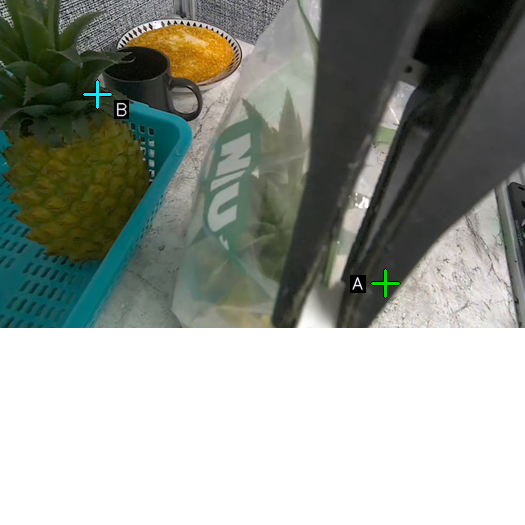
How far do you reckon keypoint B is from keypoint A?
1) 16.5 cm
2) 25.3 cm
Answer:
2
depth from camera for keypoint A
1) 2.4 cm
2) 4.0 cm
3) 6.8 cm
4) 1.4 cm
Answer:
3
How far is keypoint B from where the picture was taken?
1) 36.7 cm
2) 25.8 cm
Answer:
2
